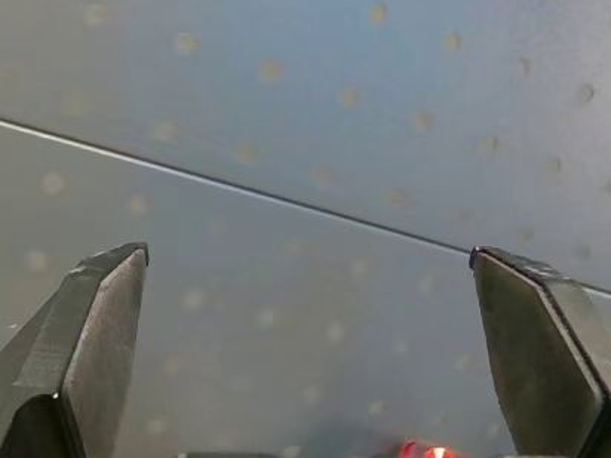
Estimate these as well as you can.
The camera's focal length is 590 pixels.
Does point 458,233 lie farther from the camera than point 94,384?
1) Yes 2) No
1
From point 205,200, how far is point 94,384?
1) 15.5cm 2) 9.5cm
2
In this photo, does point 593,120 lie less than 10cm from the point the shot was taken from?
1) Yes 2) No
2
Find the depth of point 166,79.
1) 16.4cm 2) 43.0cm 3) 69.8cm 4) 26.5cm
1
What depth would a depth sensor at the camera report for point 507,92?
1) 9.7cm 2) 66.7cm 3) 35.1cm 4) 18.5cm
4
What's the distance from my viewpoint to point 205,200?
1) 82.7cm 2) 38.4cm 3) 8.2cm 4) 17.8cm
4
From the viewpoint of this shot, is point 402,126 under 35cm away?
1) Yes 2) No
1
